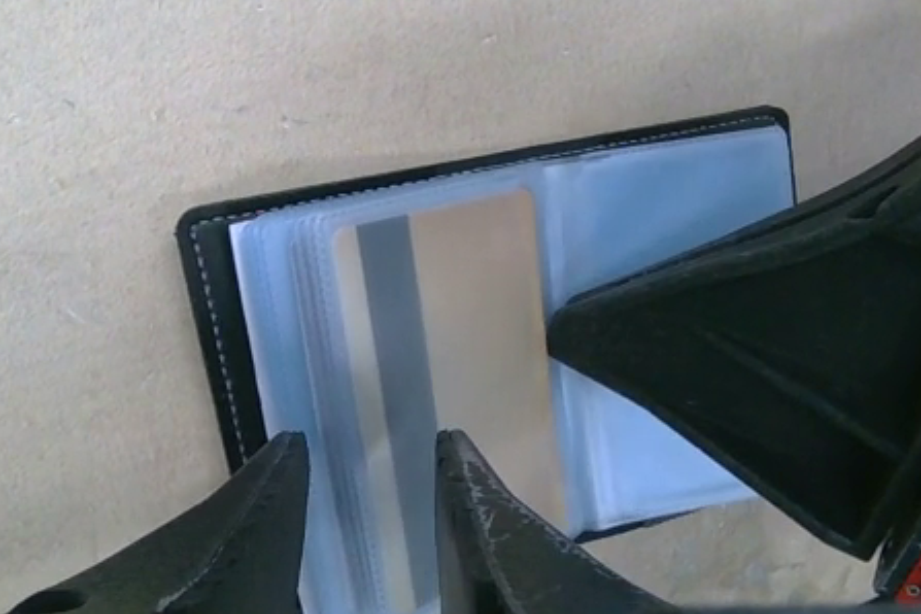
### Along the gripper's pointing direction, how far is the fingertip plane from the black card holder at pixel (662,215)? Measure in millimeters. Just the number.
69

### The gold-tan card at pixel (456,369) — how far ahead of the fingertips along the approach axis? Measure in millimeters. Just the number.
31

### If the gripper were to line up with the gold-tan card at pixel (456,369), would it shift left or right?
right

### Right or left: which way to slide the gripper toward the black card holder at pixel (662,215)?
right

